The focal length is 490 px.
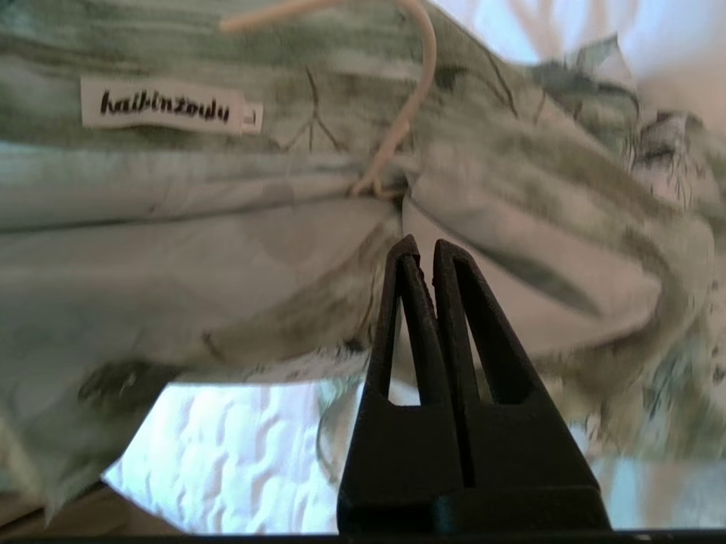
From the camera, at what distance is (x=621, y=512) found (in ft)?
1.11

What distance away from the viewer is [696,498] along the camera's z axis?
1.023 ft

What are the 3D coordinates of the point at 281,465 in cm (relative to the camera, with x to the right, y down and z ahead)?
(-8.4, 20.3, 51.5)

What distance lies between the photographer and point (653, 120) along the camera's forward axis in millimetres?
333

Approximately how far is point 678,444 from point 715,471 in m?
0.03

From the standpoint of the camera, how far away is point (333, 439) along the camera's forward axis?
482 millimetres

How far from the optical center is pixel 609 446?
1.095ft

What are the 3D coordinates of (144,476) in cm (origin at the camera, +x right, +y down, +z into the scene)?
(-28.5, 26.8, 65.4)

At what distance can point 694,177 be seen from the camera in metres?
0.31

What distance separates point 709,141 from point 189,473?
2.018ft

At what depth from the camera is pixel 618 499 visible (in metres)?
0.34

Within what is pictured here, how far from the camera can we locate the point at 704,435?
30.4 centimetres

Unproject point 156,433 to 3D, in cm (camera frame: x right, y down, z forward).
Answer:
(-25.1, 19.8, 61.1)

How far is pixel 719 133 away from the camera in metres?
0.32
